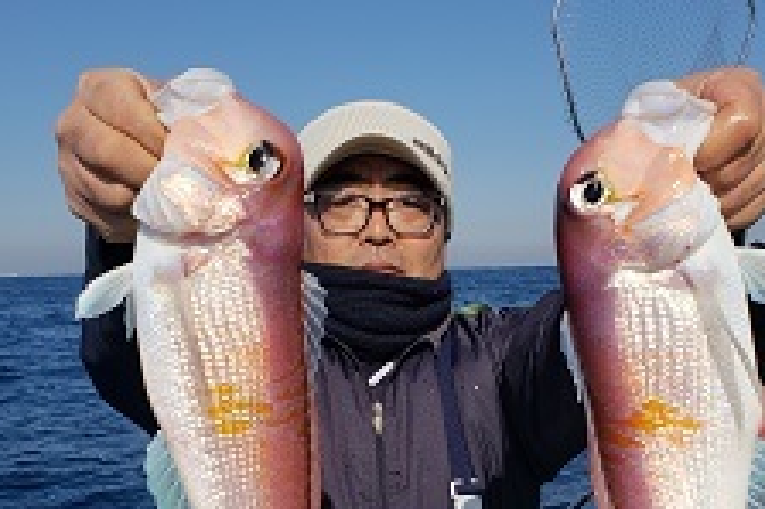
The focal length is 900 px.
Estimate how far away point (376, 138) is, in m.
0.927
